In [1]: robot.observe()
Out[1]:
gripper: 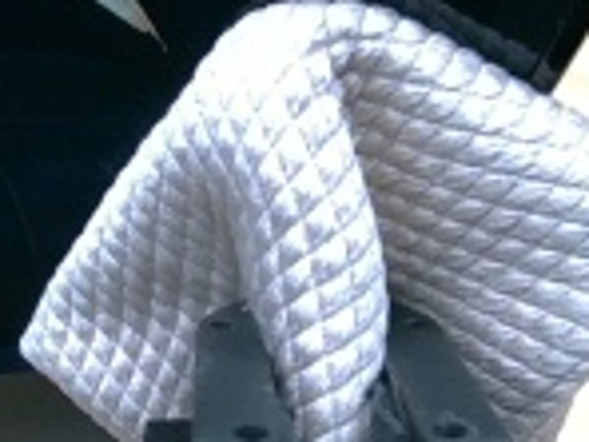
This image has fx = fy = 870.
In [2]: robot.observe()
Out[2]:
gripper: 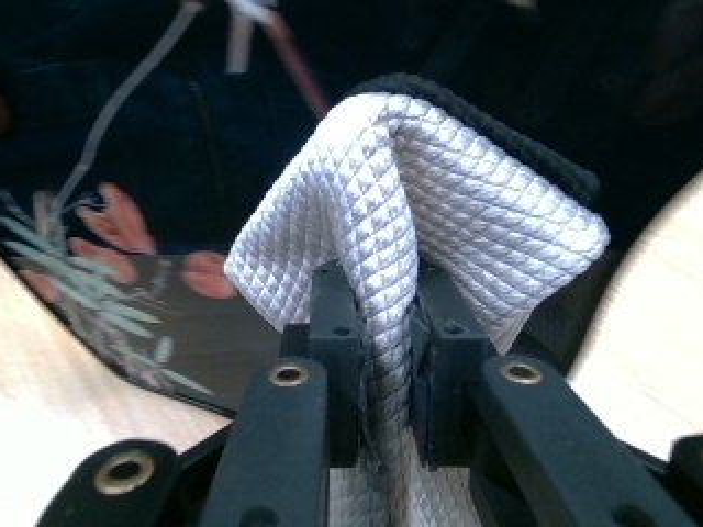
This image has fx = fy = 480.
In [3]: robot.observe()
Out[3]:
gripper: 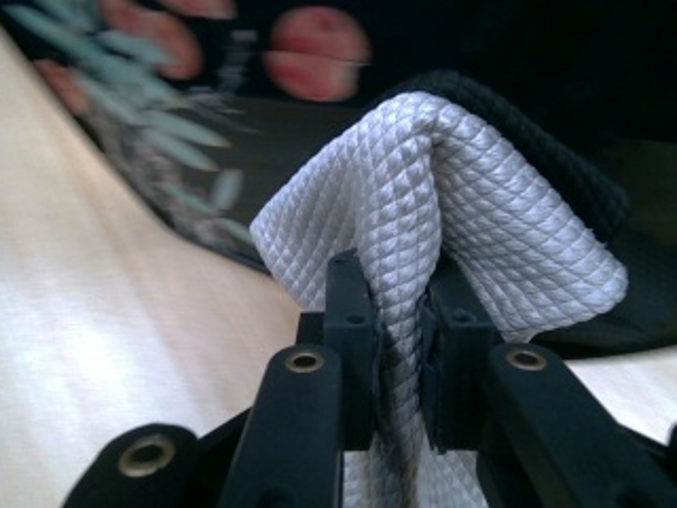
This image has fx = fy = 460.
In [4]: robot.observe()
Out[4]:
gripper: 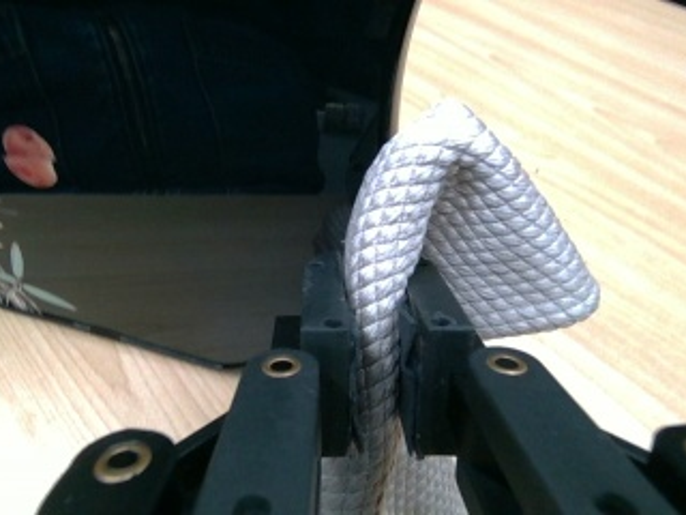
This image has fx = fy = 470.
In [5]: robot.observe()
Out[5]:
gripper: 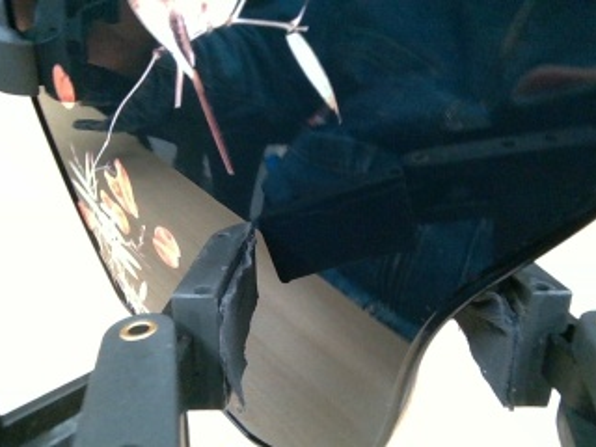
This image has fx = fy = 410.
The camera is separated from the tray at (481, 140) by 5.9 centimetres.
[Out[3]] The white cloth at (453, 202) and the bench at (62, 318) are 12.0 centimetres apart.
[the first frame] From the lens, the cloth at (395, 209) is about 9.1 centimetres away.
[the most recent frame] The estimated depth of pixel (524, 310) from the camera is 6.9 centimetres.
